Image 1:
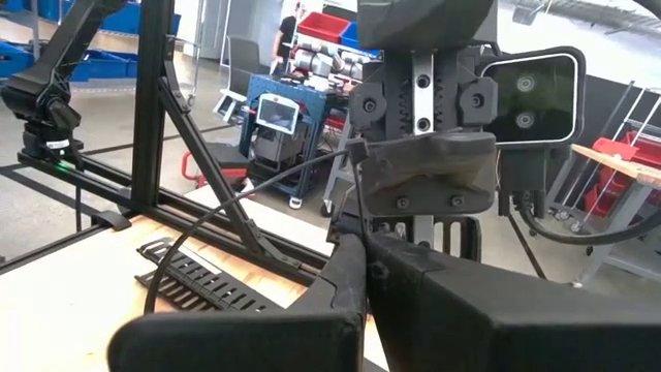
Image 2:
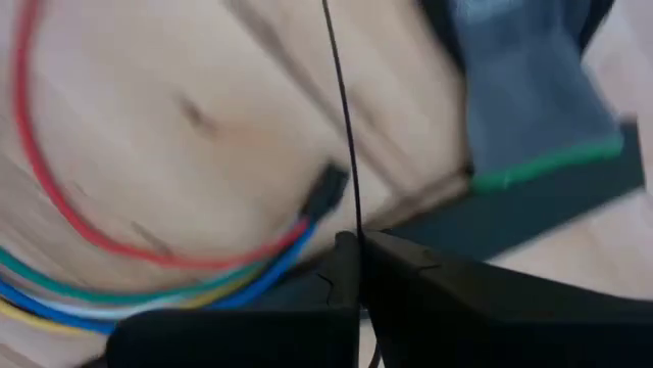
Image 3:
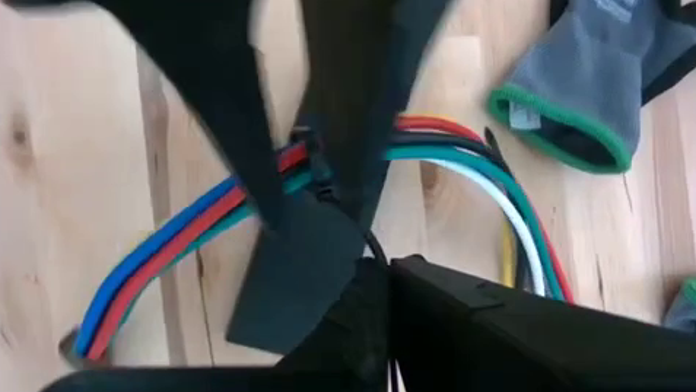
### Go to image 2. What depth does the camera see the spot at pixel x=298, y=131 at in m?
Roughly 0.19 m.

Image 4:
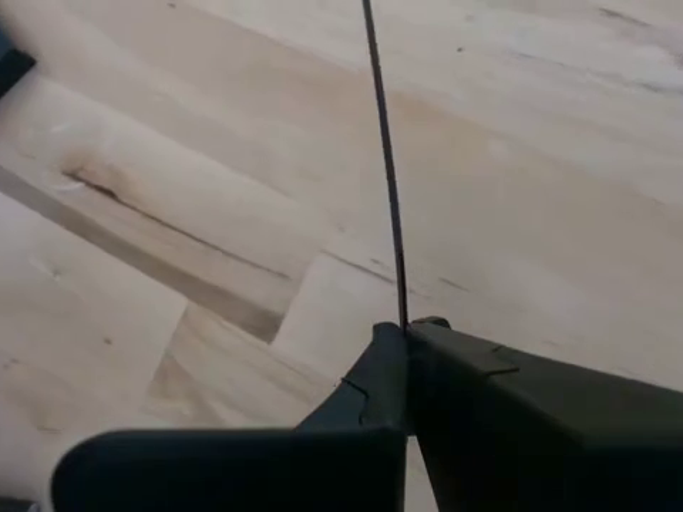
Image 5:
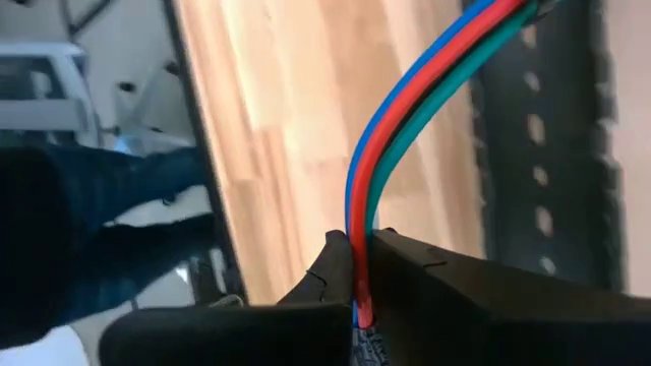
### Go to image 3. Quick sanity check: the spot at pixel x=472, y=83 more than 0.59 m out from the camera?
no

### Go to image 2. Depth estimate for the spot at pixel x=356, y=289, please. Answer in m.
Around 0.07 m.

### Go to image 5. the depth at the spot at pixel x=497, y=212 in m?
The depth is 0.19 m.

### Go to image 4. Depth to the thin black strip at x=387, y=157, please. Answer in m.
0.14 m.

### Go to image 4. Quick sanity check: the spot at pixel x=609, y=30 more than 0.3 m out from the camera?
no

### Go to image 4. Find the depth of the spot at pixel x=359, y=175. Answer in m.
0.14 m or so.

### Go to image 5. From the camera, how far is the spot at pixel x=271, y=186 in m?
0.27 m from the camera.

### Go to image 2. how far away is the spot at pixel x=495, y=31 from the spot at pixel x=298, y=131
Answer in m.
Roughly 0.12 m.

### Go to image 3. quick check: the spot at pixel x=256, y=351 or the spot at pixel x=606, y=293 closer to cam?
The closer one is the spot at pixel x=256, y=351.

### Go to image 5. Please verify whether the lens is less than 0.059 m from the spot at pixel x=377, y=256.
no

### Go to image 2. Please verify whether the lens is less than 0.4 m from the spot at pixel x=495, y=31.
yes

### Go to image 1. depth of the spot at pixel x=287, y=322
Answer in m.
About 0.03 m.

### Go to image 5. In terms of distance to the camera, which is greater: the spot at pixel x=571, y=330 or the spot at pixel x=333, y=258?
That would be the spot at pixel x=333, y=258.

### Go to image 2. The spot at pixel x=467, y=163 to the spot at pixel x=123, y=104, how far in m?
I get 0.20 m.

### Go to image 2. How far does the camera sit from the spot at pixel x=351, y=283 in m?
I'd say 0.07 m.

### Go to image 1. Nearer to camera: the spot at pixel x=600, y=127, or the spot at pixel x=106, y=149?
I'd say the spot at pixel x=106, y=149.

